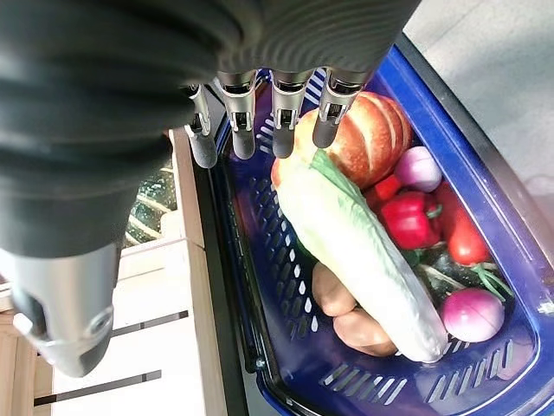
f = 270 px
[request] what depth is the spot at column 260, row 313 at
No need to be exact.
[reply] 40 centimetres.
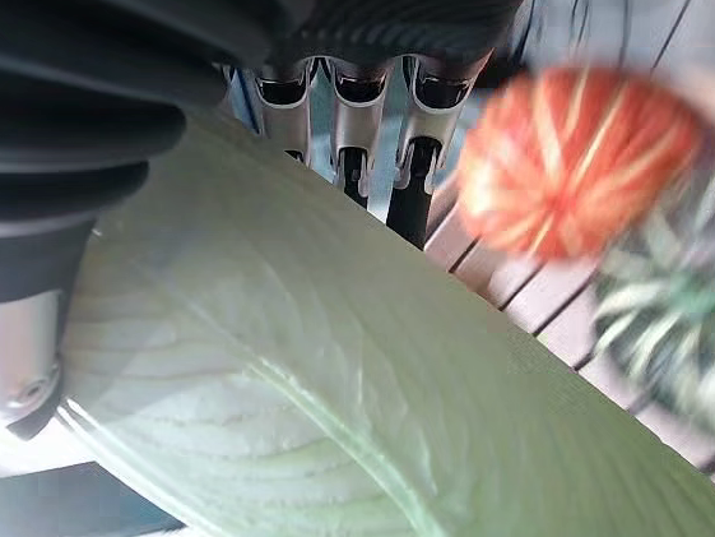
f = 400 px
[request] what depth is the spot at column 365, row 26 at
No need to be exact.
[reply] 8 centimetres.
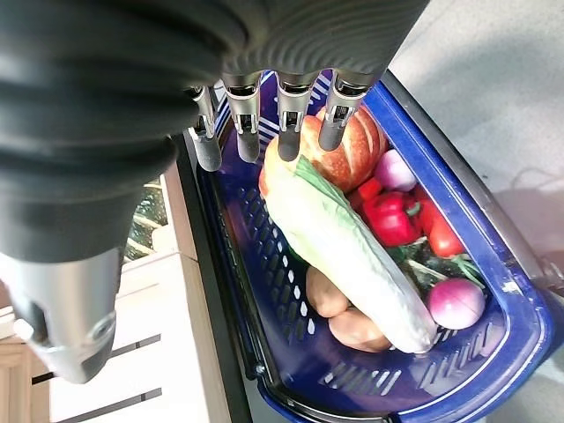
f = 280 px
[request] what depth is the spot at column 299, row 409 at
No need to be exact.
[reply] 32 centimetres.
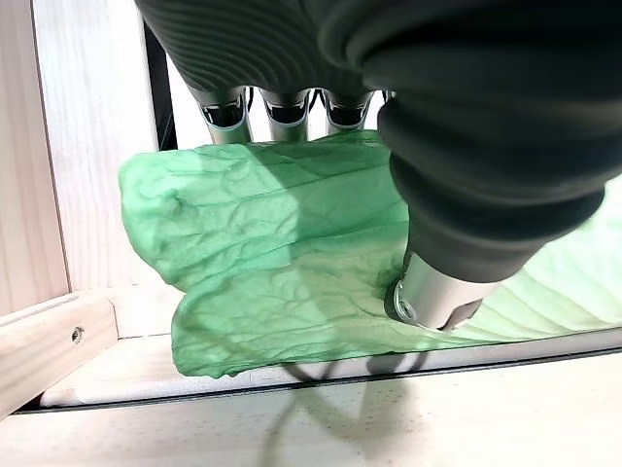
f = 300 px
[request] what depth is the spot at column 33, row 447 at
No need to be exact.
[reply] 8 centimetres.
